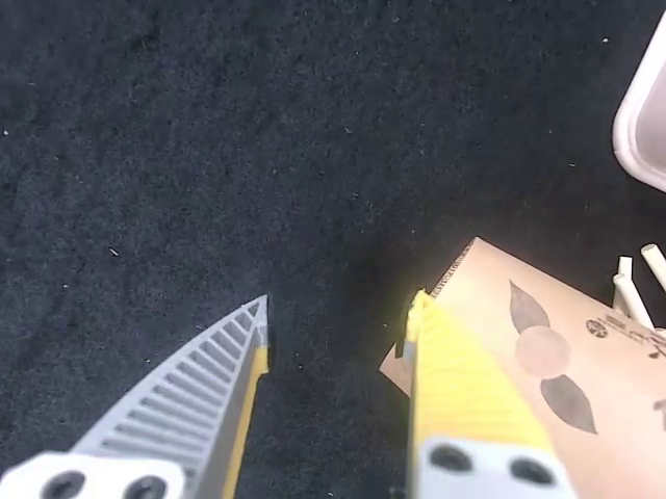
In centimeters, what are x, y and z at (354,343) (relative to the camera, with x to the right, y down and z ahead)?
(1.2, 3.7, 17.6)

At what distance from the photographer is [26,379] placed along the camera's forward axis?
172 millimetres

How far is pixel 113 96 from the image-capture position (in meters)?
0.16

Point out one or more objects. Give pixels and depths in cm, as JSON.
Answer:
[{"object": "paper bag", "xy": [541, 344], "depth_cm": 12.0}]

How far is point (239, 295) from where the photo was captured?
17.1cm

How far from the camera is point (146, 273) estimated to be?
16.9 cm

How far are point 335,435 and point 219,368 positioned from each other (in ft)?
0.31

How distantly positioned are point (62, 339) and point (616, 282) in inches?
8.00

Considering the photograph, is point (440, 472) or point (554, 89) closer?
point (440, 472)

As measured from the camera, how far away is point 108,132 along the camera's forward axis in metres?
0.16

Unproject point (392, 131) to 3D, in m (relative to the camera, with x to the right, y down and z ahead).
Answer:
(0.025, -0.040, 0.168)

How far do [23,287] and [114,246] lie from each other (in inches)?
1.39

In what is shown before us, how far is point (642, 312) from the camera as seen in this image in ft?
0.56

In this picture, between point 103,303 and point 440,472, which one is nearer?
point 440,472

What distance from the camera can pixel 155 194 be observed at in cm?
16.5

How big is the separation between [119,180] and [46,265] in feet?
0.13

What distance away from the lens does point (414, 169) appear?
17.0cm

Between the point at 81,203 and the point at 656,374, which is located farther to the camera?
the point at 81,203
